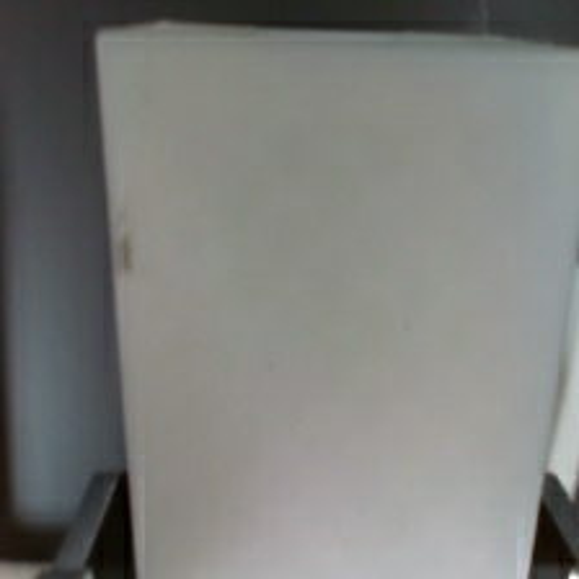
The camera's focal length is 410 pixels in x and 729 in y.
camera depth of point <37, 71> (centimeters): 20.7
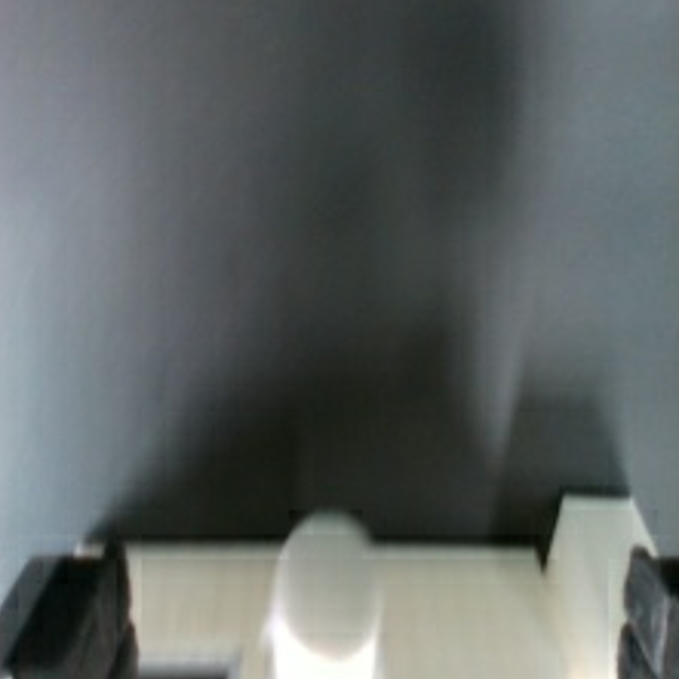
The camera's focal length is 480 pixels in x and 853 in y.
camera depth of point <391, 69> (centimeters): 9.2
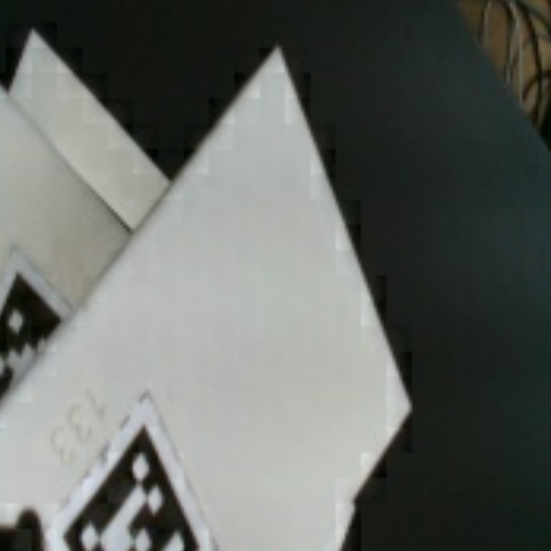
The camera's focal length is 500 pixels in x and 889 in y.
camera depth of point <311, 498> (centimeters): 11.3
